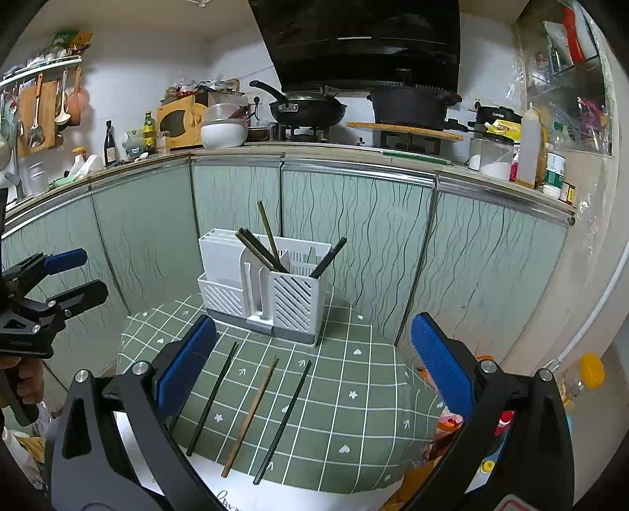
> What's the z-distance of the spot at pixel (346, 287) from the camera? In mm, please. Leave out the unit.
775
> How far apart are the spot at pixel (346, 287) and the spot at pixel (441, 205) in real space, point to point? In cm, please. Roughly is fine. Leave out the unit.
40
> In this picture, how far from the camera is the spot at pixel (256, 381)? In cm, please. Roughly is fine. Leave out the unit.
36
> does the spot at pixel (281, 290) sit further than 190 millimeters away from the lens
yes
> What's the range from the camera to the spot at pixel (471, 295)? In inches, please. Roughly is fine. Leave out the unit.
23
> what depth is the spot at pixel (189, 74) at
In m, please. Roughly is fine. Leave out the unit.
1.13
